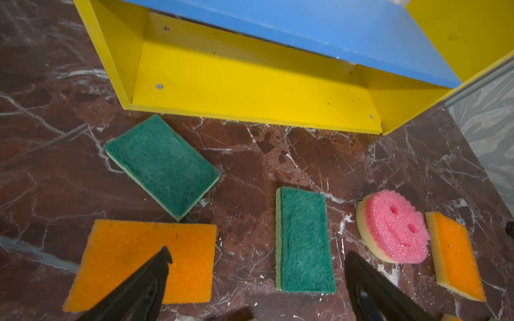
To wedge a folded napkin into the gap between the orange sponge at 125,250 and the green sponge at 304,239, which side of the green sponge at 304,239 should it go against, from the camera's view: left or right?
Left
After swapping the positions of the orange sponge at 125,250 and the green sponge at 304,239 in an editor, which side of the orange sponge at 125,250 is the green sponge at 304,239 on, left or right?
Left
